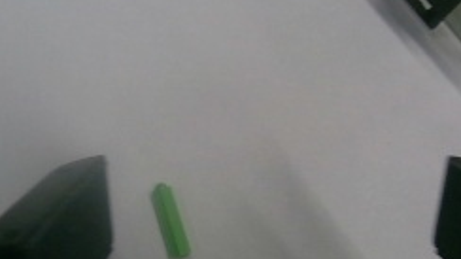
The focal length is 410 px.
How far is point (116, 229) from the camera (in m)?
0.14
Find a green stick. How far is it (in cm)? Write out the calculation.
Location: (172, 220)
Edge pixels: (157, 184), (182, 257)
Size in pixels = sqrt((182 - 157)^2 + (257 - 184)^2) = 77 px
Real size ≈ 2.7 cm
Distance from the camera = focal length * real size / size in pixels = 410 * 2.7 / 77 = 14.4 cm
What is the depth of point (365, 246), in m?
0.14
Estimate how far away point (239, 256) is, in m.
0.14
